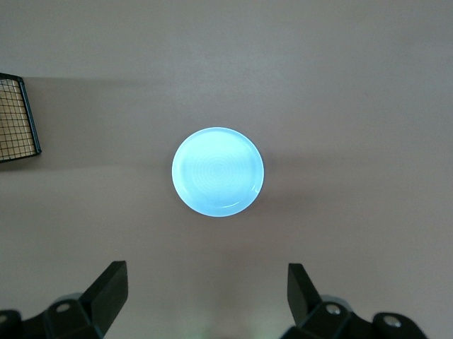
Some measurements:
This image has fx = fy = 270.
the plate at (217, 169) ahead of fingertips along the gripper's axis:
0.403 m
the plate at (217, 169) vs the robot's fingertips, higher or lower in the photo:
higher
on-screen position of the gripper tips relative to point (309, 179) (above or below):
below
